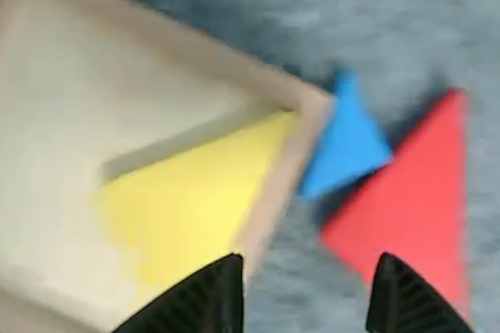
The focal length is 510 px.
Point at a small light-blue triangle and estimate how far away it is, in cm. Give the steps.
Position in the image: (352, 149)
Endpoints: (323, 133), (390, 155)
Size in pixels = √((390 − 323)² + (155 − 133)²) = 71 px
Real size ≈ 2.4 cm
Depth = focal length × real size / size in pixels = 510 × 2.4 / 71 = 17.2 cm
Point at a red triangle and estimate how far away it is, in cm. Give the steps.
Position in the image: (405, 213)
Endpoints: (346, 203), (463, 202)
Size in pixels = √((463 − 346)² + (203 − 202)²) = 117 px
Real size ≈ 3.9 cm
Depth = focal length × real size / size in pixels = 510 × 3.9 / 117 = 17.0 cm
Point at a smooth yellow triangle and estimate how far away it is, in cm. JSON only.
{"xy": [175, 213], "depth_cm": 17.2}
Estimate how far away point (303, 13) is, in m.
0.175
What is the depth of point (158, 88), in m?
0.174
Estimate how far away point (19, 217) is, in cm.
18.0
